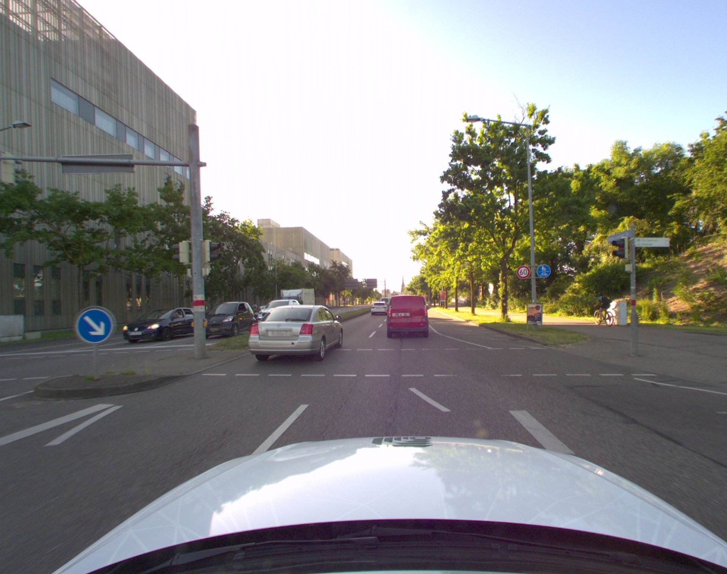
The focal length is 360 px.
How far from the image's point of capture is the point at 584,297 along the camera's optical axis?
23.5m

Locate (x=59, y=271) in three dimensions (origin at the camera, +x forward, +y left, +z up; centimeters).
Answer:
(3056, 2338, 113)

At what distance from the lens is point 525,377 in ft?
23.1

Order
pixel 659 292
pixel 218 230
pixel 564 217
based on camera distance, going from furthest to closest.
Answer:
pixel 218 230 → pixel 659 292 → pixel 564 217

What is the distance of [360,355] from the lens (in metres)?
10.3

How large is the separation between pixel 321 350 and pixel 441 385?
3862 millimetres

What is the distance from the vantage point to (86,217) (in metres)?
24.5

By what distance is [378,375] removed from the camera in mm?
7607

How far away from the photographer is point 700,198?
54.9 ft

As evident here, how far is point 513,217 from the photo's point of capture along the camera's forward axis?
19351mm

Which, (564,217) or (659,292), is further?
(659,292)

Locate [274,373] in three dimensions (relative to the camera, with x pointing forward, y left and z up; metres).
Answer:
(8.10, 1.91, -1.89)

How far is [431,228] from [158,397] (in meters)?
27.4

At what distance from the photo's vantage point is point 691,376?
6.75 meters

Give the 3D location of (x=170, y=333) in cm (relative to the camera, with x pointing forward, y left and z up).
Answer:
(1668, 836, -205)

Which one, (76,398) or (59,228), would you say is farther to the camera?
(59,228)

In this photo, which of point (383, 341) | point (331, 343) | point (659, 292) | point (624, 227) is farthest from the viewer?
point (624, 227)

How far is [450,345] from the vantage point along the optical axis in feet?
40.1

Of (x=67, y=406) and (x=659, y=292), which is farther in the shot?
(x=659, y=292)

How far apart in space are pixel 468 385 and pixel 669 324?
15039 millimetres

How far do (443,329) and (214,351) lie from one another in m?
11.4

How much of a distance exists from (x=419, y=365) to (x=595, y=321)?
14.6 m

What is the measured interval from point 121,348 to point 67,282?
73.5 ft
